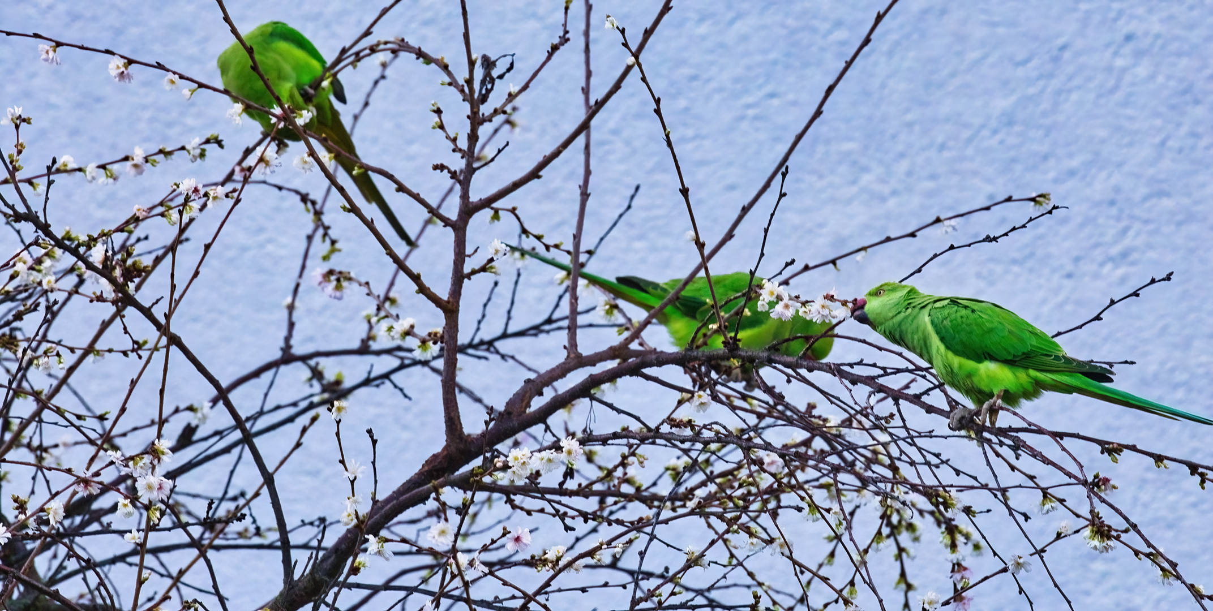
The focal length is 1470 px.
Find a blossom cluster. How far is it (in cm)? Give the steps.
Position in the image: (797, 304)
Edge pixels: (758, 297), (845, 315)
Size in pixels = sqrt((845 - 758)^2 + (315 - 297)^2) = 89 px
Actual size ≈ 8.5 cm
Depth = focal length * actual size / size in pixels = 1470 * 8.5 / 89 = 140.4 cm
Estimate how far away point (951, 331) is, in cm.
153.6
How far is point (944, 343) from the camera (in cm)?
154.7
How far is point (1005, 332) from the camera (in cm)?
149.2
